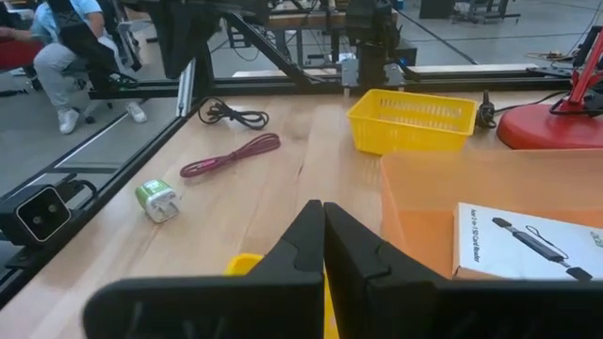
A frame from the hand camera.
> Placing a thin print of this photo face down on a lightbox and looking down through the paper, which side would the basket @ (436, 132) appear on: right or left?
left
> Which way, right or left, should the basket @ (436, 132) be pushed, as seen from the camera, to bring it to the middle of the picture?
left
